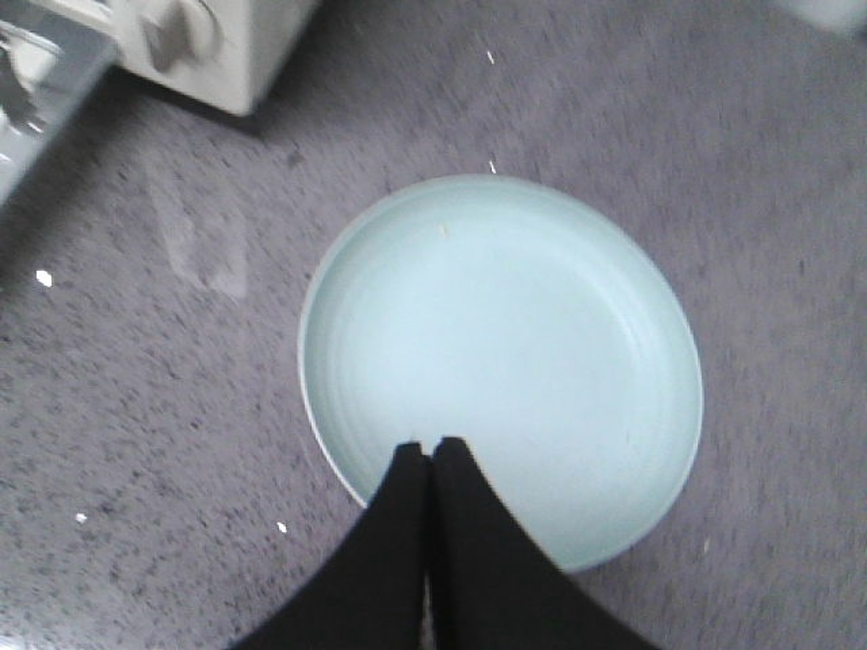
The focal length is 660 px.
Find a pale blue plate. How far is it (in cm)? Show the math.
Position in the image: (480, 310)
Endpoints: (306, 297), (699, 425)
Size in pixels = sqrt((699 - 306)^2 + (425 - 297)^2) = 413 px
True size: about 20.0 cm
Distance = focal length * true size / size in pixels = 660 * 20.0 / 413 = 32.0 cm
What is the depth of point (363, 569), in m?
0.075
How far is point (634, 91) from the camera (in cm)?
44.6
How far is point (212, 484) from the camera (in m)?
0.287
